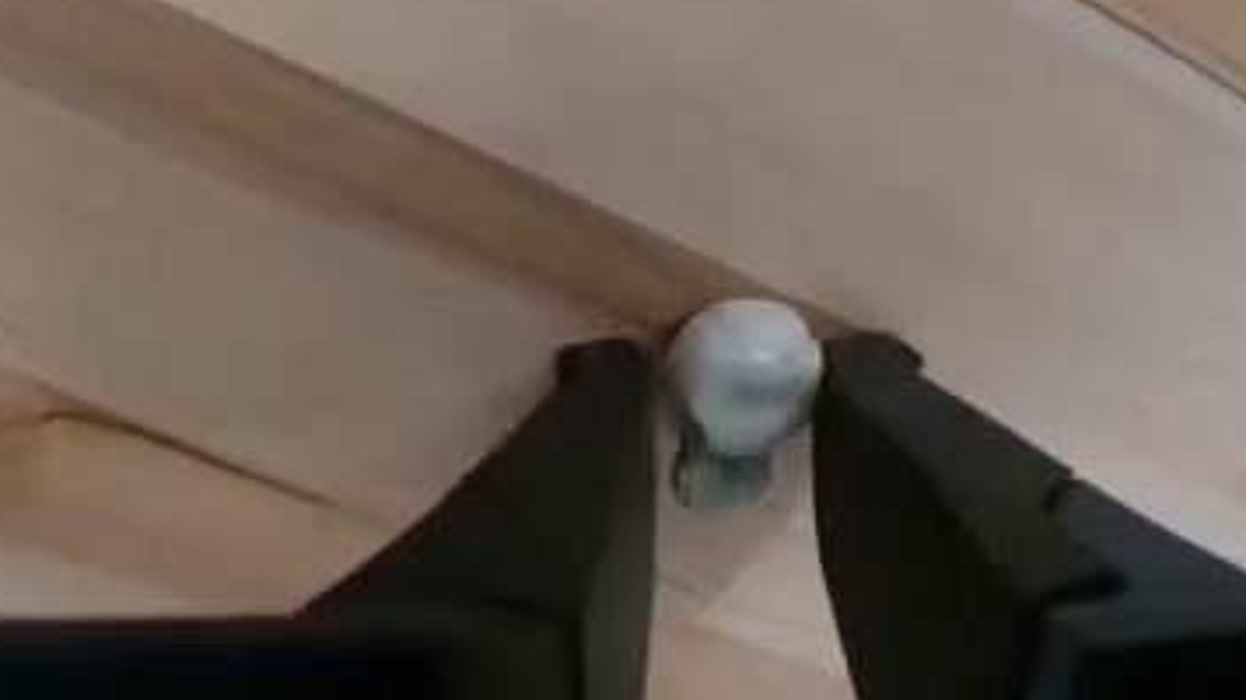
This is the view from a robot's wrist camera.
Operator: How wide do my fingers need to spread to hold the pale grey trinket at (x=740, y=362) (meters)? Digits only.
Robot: 0.011
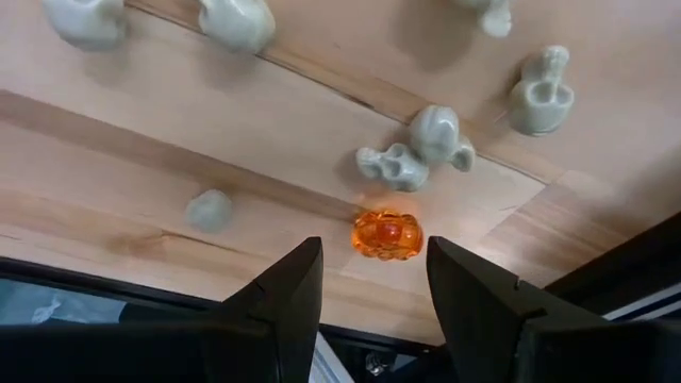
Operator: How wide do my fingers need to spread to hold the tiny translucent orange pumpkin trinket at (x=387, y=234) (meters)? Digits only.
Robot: 0.023
